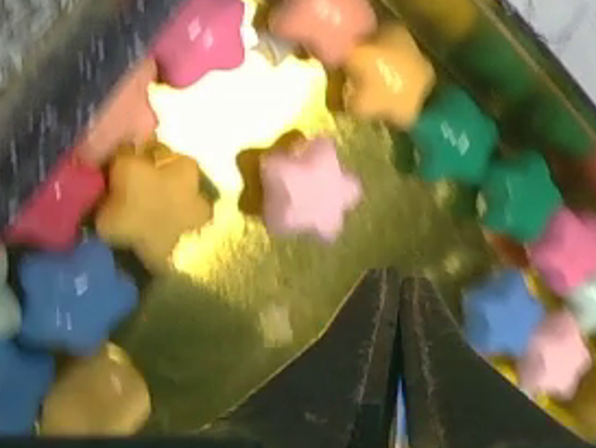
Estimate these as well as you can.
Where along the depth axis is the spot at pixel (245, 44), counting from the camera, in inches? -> From where the picture was taken, the spot at pixel (245, 44) is about 7.0 inches away.
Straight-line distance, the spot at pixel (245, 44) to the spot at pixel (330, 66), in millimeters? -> The estimated distance from the spot at pixel (330, 66) to the spot at pixel (245, 44) is 23 millimeters.
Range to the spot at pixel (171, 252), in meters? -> The estimated depth of the spot at pixel (171, 252) from the camera is 0.179 meters.
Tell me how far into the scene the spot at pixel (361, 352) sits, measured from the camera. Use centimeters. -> The spot at pixel (361, 352) is at a depth of 10.4 centimeters.
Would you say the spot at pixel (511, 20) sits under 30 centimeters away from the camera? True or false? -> true
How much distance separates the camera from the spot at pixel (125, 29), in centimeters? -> The camera sees the spot at pixel (125, 29) at a depth of 13.2 centimeters.
